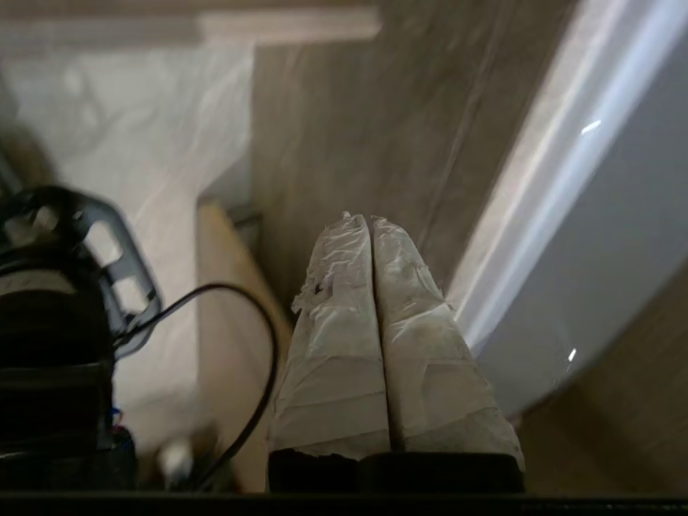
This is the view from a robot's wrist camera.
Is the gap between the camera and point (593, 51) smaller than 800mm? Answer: yes
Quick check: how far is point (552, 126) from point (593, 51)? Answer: 64mm
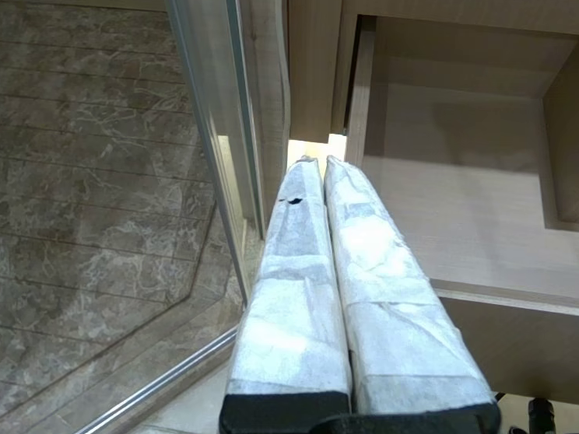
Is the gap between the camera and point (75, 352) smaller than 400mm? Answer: no
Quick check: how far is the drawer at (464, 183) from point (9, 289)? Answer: 682mm
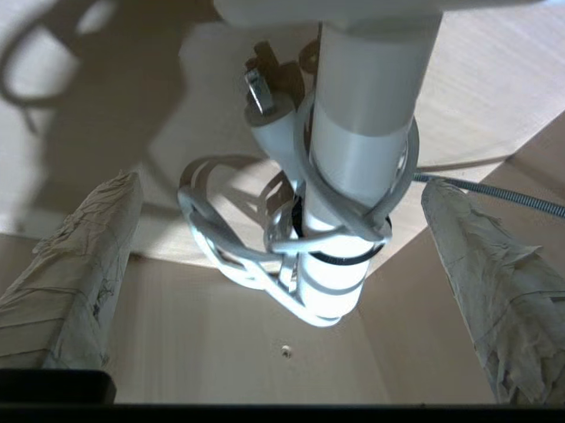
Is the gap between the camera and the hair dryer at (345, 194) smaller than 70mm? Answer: no
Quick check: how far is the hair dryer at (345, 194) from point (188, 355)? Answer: 137mm
